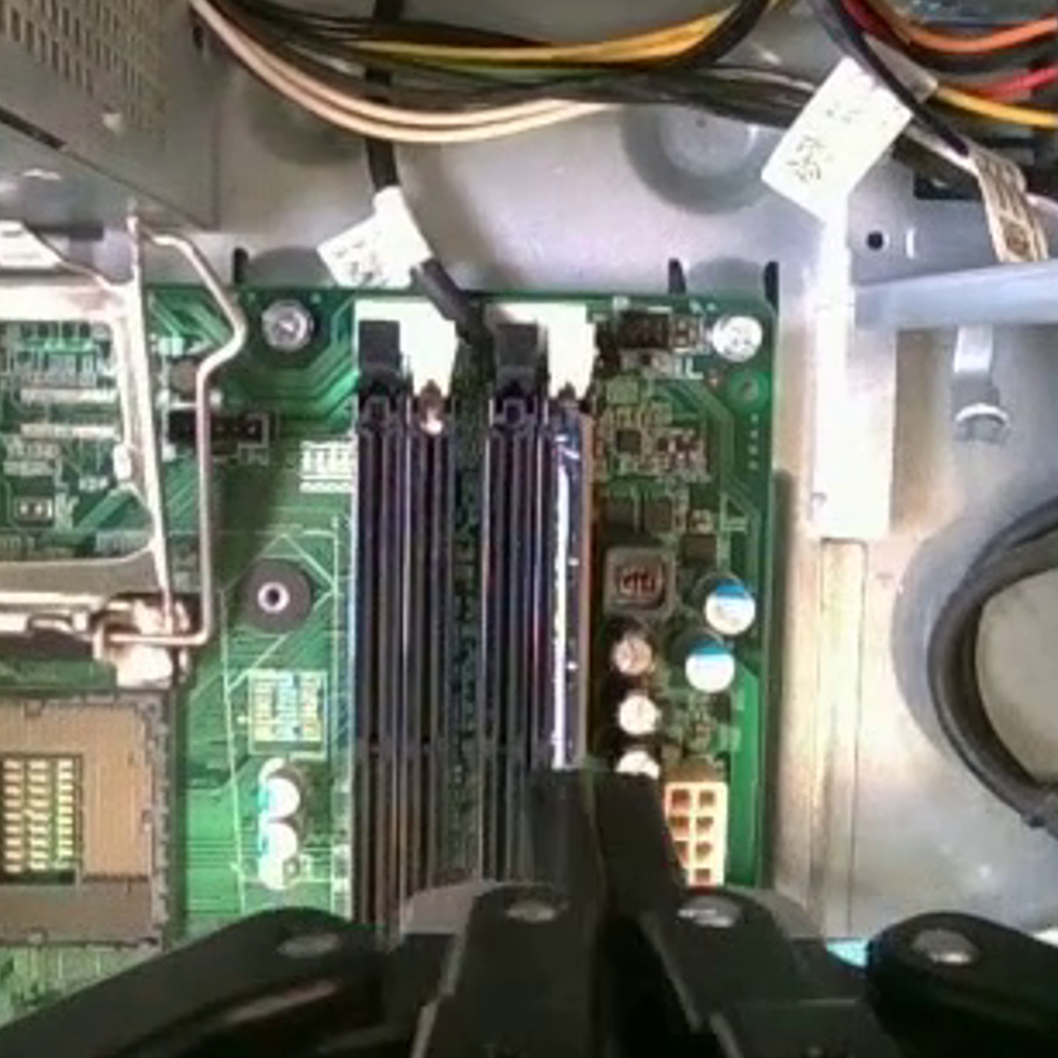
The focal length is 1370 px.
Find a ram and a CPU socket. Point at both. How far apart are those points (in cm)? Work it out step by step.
Ram: at (573, 601), depth ≈ 20.1 cm
CPU socket: at (32, 808), depth ≈ 21.8 cm
Gap across the image ≈ 9.3 cm
Depth gap = 21.8 − 20.1 = 1.7 cm
Total distance = √(gap across the image² + depth gap²) = √(9.3² + 1.7²) = 9.5 cm
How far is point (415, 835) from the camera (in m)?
0.217
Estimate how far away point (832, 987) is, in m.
0.103
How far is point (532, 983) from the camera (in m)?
0.102
